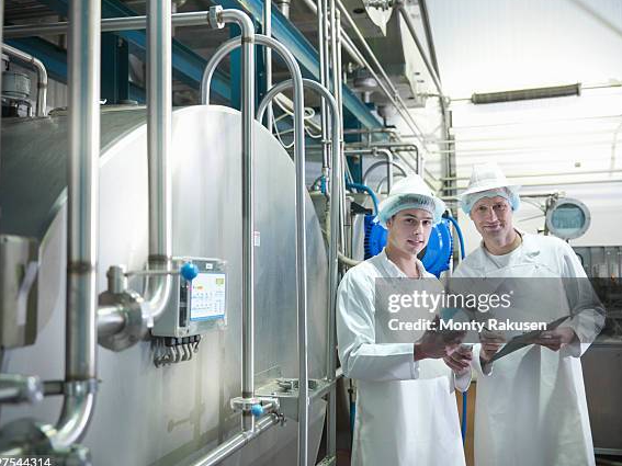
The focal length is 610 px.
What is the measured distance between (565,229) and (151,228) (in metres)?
3.96

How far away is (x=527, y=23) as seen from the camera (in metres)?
5.18

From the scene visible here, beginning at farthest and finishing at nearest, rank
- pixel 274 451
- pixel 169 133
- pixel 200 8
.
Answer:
pixel 200 8 → pixel 274 451 → pixel 169 133

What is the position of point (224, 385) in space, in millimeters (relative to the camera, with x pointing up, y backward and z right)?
(-291, -1161, -166)

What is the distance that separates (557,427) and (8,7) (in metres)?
2.68

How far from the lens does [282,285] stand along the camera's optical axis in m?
1.46

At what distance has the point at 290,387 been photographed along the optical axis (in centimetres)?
136

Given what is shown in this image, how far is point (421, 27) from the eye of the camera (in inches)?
195

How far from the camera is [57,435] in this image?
1.96 ft

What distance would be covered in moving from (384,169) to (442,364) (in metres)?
3.96

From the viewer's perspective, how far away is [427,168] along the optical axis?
5577mm

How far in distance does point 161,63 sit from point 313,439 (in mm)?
1196

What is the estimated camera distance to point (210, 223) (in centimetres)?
113

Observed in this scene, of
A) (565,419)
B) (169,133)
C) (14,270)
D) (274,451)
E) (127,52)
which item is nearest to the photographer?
(14,270)

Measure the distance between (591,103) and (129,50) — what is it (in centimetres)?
427

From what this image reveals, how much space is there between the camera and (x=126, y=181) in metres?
0.92

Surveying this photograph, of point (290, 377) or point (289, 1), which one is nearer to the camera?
point (290, 377)

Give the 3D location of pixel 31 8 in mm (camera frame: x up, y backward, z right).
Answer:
(971, -2609, -1207)

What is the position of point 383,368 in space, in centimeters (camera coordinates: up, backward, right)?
(-33, -149, 18)

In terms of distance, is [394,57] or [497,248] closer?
[497,248]

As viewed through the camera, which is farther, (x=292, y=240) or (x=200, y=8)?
(x=200, y=8)

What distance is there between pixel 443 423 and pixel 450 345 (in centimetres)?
26

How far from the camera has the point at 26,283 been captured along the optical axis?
2.02ft
